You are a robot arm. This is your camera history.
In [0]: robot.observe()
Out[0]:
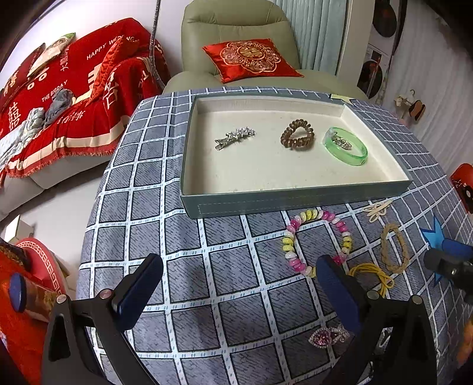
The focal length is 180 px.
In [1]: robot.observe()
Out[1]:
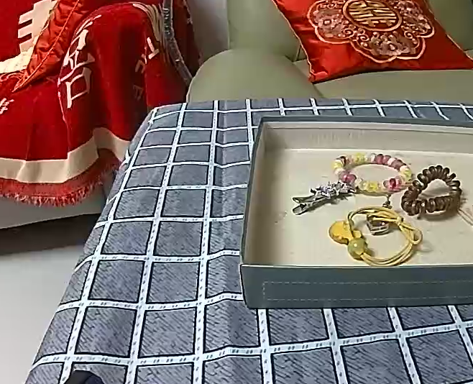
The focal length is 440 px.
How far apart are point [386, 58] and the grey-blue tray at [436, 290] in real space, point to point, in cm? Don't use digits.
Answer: Seventy-nine centimetres
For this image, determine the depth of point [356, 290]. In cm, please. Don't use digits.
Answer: Twenty-four centimetres
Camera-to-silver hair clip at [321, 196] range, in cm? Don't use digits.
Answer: Thirty-four centimetres
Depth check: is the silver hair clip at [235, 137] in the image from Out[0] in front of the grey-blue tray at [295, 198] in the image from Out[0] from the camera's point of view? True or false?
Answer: False
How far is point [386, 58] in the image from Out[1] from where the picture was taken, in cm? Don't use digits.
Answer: Ninety-one centimetres
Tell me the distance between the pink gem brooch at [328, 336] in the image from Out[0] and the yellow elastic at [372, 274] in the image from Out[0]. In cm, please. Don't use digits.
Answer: Seven centimetres
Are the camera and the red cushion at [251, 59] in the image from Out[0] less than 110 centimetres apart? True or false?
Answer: True
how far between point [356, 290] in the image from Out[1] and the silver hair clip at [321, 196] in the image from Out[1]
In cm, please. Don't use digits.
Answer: Eleven centimetres
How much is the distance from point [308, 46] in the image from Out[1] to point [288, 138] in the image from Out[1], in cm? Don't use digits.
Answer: Sixty-seven centimetres
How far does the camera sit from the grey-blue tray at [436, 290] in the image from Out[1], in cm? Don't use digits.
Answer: Twenty-four centimetres
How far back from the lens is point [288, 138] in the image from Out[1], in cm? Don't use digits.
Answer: Forty-two centimetres
